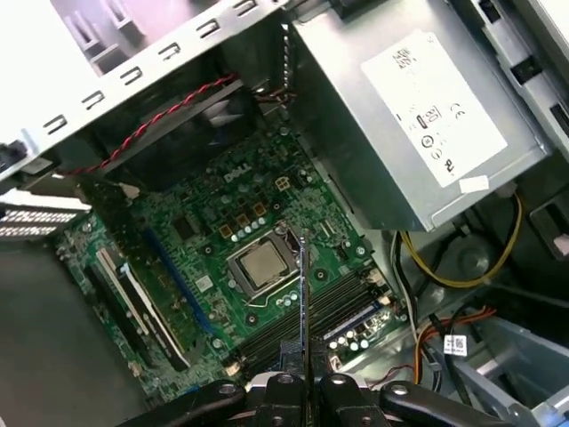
The real-world distance between pixel (x=490, y=139) and the processor near (x=260, y=265) is approximately 8 inches.
The distance from pixel (x=143, y=76) to pixel (x=356, y=98) is 4 inches.
The range from the camera to the processor near (x=260, y=265) is 13 inches.
In camera coordinates, pixel (x=139, y=135) has a depth of 7 inches.
In terms of distance to the camera, between pixel (x=286, y=68) and pixel (x=111, y=172) the larger belongs to pixel (x=286, y=68).
